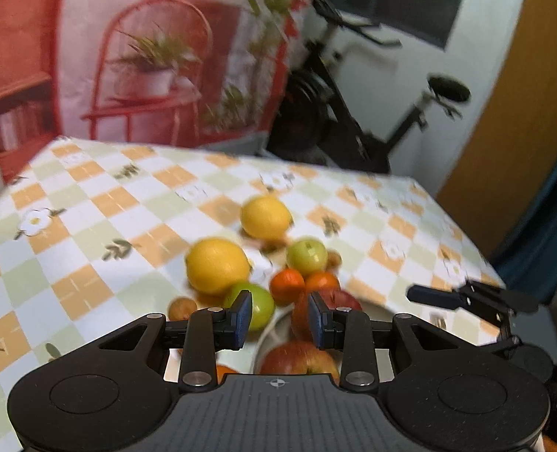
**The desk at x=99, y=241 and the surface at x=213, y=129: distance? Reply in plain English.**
They're about 36.6 inches apart.

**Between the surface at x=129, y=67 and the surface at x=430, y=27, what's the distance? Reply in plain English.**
roughly 58.5 inches

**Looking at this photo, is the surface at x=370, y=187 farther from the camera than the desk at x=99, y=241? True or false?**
true

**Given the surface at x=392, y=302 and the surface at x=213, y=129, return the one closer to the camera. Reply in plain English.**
The surface at x=392, y=302 is nearer.

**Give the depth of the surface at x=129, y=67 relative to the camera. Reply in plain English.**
Roughly 24.9 inches.

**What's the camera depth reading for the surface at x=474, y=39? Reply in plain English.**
The depth is 35.0 inches.

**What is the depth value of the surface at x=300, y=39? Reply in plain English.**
47.4 inches, roughly.

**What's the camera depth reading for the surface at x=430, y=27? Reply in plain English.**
41.6 inches from the camera.

